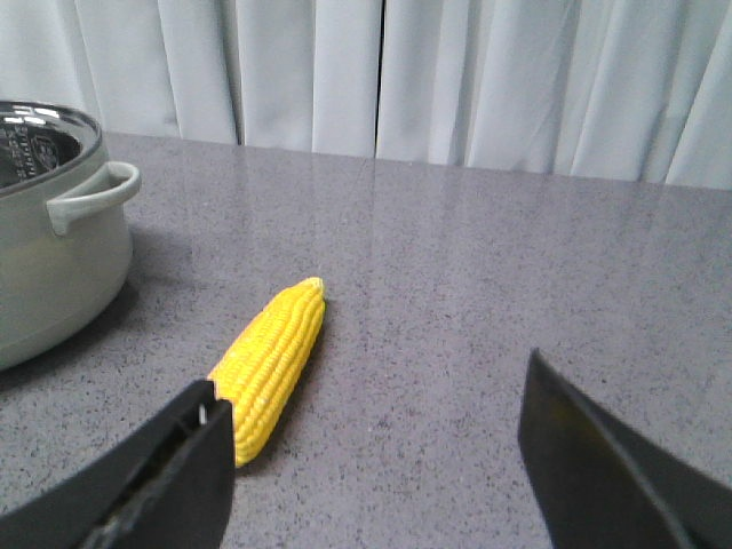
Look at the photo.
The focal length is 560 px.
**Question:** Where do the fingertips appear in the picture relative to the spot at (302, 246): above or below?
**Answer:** Below

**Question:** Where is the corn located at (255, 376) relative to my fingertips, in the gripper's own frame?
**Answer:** 68mm left, then 113mm down, then 194mm forward

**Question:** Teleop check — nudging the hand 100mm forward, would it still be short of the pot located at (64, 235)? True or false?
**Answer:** True

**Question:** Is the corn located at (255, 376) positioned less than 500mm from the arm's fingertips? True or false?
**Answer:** True

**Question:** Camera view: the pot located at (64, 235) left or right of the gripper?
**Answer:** Left

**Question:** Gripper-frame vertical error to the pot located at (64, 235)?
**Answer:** 43mm down

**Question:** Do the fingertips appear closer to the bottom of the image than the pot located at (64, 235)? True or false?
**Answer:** True

